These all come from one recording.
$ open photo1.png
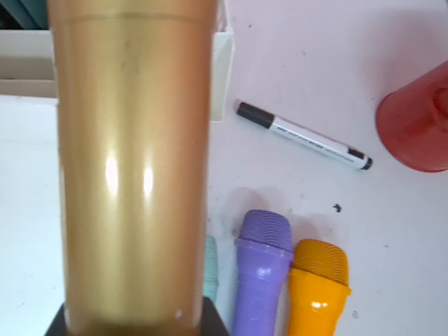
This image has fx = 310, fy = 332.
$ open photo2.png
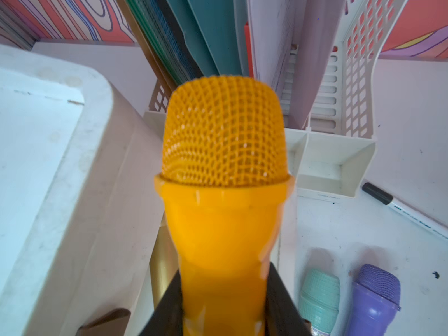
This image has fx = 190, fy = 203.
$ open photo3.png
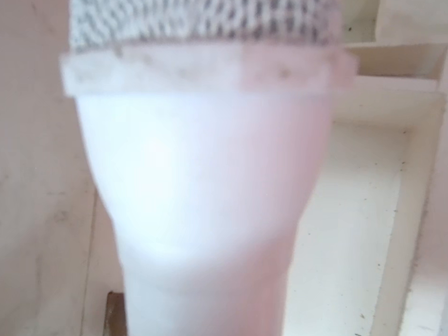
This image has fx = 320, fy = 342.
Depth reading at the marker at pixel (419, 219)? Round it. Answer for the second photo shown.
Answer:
Somewhere near 28 cm.
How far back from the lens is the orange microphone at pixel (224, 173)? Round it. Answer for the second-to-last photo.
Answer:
Roughly 6 cm from the viewpoint.
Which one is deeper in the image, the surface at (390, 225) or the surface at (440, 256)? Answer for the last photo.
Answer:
It's the surface at (390, 225).
